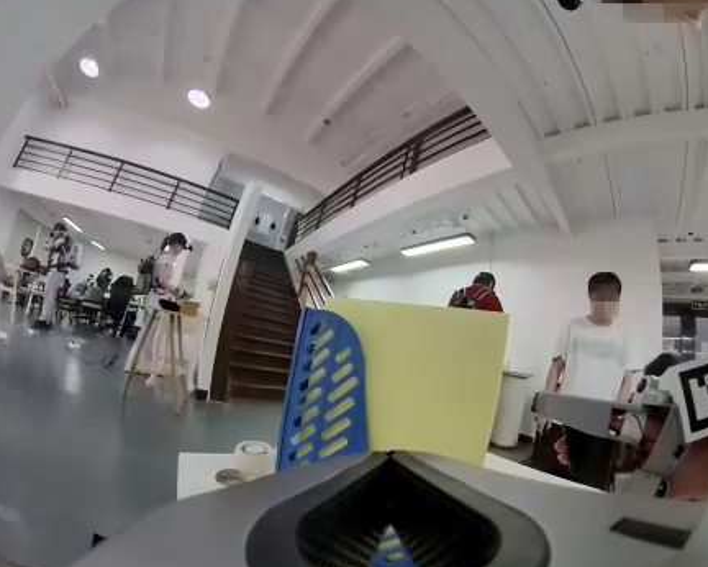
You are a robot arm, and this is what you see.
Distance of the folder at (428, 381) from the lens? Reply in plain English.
The estimated depth of the folder at (428, 381) from the camera is 23.5 centimeters.
